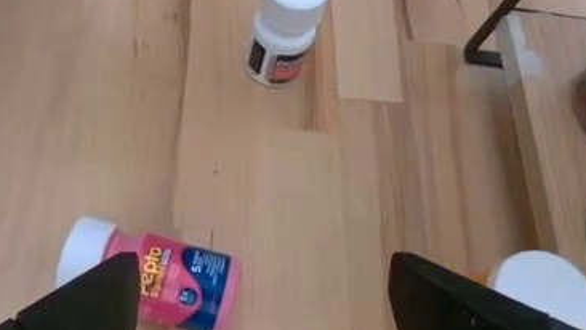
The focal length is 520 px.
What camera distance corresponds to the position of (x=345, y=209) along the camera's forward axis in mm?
289

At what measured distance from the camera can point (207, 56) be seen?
0.313m

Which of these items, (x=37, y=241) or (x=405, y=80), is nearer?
(x=37, y=241)

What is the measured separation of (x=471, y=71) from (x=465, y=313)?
296 millimetres

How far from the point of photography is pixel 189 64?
12.11 inches

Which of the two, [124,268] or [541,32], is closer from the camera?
[124,268]

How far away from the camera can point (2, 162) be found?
0.254 metres

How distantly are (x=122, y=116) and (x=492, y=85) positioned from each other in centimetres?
23.3

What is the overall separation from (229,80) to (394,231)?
0.419ft

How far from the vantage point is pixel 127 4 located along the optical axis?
0.317 m

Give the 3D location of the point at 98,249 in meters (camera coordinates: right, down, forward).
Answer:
(-0.083, 0.036, 0.212)

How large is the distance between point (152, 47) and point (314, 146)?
0.114m

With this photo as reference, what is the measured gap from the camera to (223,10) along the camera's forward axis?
1.088 feet

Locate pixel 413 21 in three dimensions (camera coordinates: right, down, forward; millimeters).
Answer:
(79, -95, 362)

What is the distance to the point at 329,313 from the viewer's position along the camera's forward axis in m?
0.262

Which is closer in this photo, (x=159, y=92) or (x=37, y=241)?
(x=37, y=241)

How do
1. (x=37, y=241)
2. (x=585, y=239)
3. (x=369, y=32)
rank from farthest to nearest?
1. (x=369, y=32)
2. (x=585, y=239)
3. (x=37, y=241)

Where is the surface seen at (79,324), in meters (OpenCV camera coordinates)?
(-0.030, 0.022, 0.068)

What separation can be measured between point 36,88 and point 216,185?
0.116 metres

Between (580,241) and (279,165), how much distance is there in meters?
0.150

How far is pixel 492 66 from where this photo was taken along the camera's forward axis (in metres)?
0.358

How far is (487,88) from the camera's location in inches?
13.80

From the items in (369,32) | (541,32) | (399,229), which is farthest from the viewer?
(369,32)
